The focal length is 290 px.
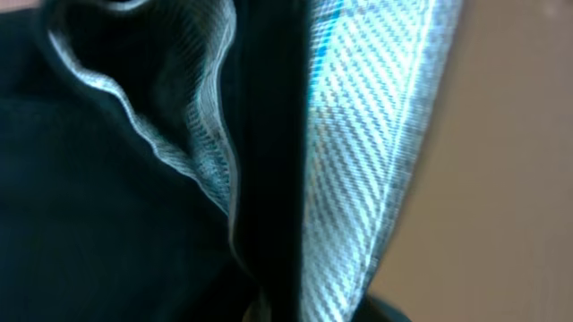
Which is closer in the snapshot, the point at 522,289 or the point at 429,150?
the point at 522,289

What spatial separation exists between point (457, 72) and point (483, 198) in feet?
0.414

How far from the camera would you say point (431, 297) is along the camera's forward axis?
0.306m

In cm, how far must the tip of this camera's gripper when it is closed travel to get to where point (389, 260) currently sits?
28.9

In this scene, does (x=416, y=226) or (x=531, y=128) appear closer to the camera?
(x=531, y=128)

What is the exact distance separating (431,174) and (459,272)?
100 mm

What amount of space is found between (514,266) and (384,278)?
13.5cm

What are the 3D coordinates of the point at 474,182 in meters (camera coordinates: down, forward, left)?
(0.020, 0.276, -0.180)

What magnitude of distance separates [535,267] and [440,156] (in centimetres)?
12.1

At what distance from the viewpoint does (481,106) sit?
0.893ft

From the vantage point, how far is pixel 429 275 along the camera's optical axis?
1.012 feet

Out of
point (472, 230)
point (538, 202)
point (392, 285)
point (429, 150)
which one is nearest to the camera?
point (538, 202)

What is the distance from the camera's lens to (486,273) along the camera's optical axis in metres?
0.267

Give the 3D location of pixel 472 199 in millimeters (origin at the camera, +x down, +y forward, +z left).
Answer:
(37, 278, -179)

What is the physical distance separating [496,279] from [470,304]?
0.037 metres

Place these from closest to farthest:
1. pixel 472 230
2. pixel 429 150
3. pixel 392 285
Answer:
pixel 472 230 → pixel 429 150 → pixel 392 285

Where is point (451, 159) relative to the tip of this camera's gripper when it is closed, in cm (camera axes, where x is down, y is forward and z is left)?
(-3.6, 19.7, -16.8)

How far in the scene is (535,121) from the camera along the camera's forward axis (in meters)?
0.244

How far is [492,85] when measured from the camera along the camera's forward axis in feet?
0.870

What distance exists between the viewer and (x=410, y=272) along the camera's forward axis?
0.324m

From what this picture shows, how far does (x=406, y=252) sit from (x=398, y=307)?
0.064m

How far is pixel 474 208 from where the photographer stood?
276 millimetres

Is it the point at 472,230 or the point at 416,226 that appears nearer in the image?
the point at 472,230

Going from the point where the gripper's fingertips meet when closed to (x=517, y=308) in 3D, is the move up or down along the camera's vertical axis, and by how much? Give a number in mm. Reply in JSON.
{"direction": "down", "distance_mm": 93}

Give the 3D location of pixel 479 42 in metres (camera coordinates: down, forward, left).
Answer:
(-0.114, 0.273, -0.183)

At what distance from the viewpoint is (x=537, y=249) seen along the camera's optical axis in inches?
9.45
